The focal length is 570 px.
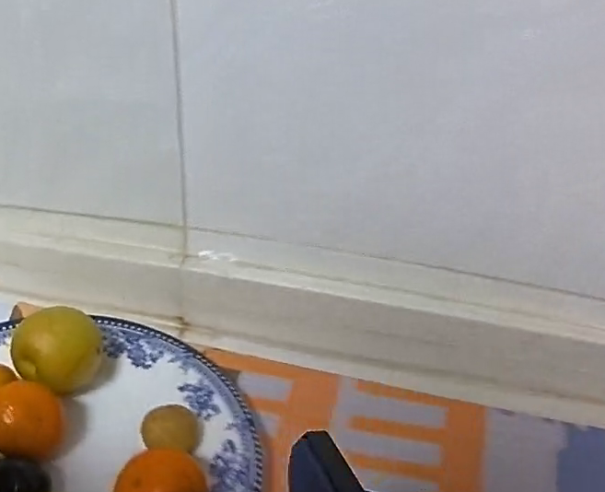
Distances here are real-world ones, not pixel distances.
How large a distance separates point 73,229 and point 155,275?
0.07 meters

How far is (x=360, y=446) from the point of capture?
27.6cm

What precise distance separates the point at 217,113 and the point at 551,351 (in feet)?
0.76

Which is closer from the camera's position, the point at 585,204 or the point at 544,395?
the point at 585,204

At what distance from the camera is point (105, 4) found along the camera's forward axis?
26.9 cm

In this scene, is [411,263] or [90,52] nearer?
[90,52]

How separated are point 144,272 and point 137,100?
0.343ft

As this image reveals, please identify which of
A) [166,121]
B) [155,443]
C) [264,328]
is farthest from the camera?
[264,328]

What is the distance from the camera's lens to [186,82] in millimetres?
287

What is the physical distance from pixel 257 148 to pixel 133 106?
73mm

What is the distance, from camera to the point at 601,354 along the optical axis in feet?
0.99

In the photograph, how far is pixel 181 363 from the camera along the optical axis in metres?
0.30

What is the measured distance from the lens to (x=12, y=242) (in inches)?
13.52

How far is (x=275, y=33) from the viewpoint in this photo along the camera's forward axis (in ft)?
0.88

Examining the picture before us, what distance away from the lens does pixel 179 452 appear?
0.22 m

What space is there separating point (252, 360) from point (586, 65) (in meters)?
0.24

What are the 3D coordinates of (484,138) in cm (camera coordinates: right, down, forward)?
(9.5, -5.4, 27.6)

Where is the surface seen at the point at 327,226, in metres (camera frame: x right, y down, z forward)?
(0.014, -0.011, 0.316)

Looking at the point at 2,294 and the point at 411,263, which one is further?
the point at 2,294

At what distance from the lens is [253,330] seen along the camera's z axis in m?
0.34

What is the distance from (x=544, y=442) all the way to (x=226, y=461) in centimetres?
17.7

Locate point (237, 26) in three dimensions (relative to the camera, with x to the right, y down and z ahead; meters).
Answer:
(-0.028, -0.109, 0.268)

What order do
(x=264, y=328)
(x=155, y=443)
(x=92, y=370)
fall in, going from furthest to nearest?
(x=264, y=328) > (x=92, y=370) > (x=155, y=443)
